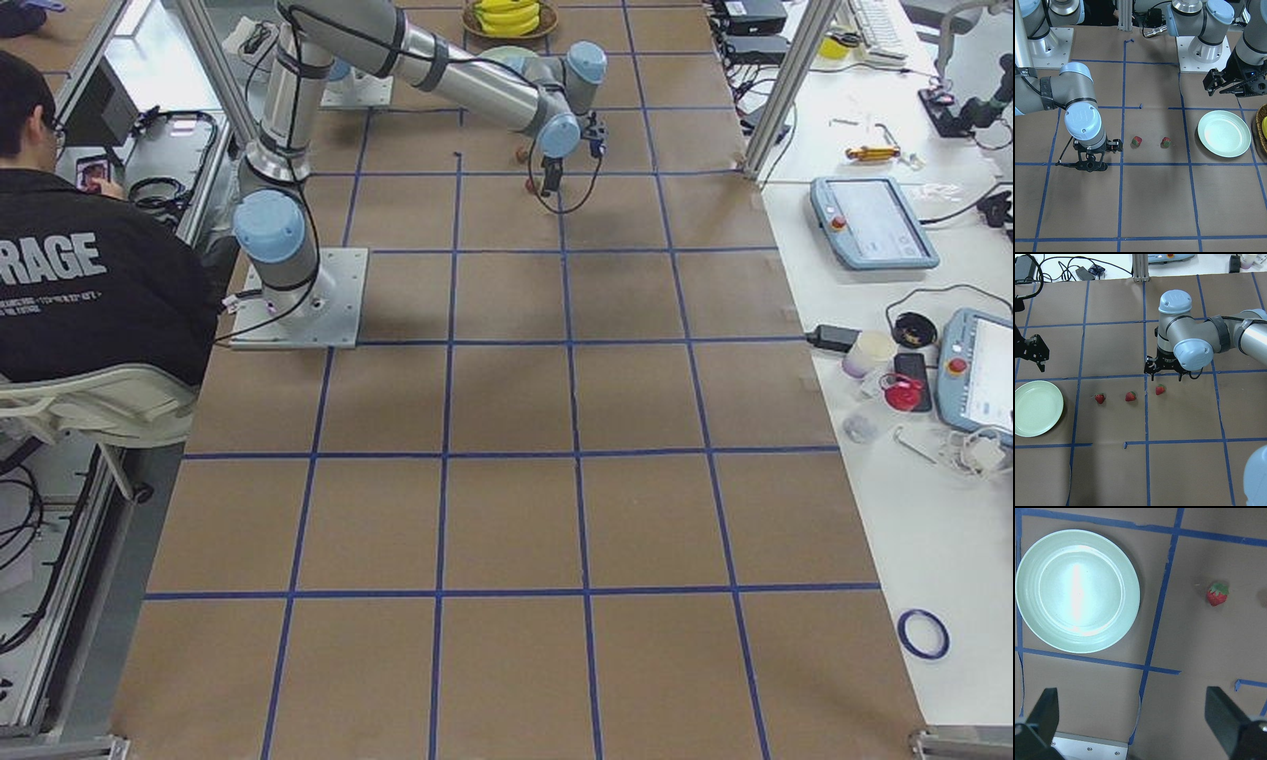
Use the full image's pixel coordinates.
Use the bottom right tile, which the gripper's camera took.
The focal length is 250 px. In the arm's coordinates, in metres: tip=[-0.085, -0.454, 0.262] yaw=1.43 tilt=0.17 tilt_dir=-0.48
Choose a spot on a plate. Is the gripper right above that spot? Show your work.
Plate: pixel (1077, 590)
Where the gripper would land: (1133, 601)
Offset right in the image ~ -0.089 m
Offset up in the image ~ 0.016 m
Image right, in the arm's axes = (cos(yaw), sin(yaw)) = (cos(1.43), sin(1.43)) = (0.140, 0.990)
Image up, in the arm's axes = (-sin(yaw), cos(yaw)) = (-0.990, 0.140)
Move = offset right * image right + offset up * image up = -0.089 * (0.140, 0.990) + 0.016 * (-0.990, 0.140) = (-0.028, -0.086) m
Goal = tip + move = (-0.085, -0.454) + (-0.028, -0.086) = (-0.113, -0.540) m
Distance to move = sqrt((-0.028)**2 + (-0.086)**2) = 0.090 m
Lined up (within 0.02 m)? 0.090 >= 0.02, so no
